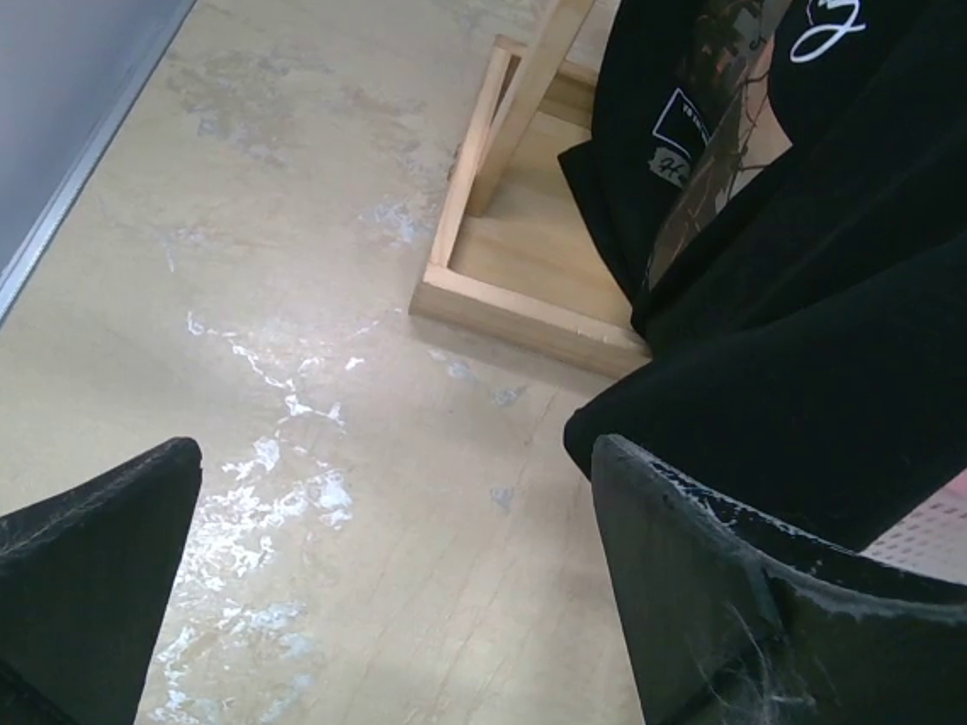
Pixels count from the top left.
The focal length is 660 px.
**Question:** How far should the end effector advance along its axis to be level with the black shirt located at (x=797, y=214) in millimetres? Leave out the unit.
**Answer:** 124

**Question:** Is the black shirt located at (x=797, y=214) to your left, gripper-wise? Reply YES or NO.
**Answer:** NO

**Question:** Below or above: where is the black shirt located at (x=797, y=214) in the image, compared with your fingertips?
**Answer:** above

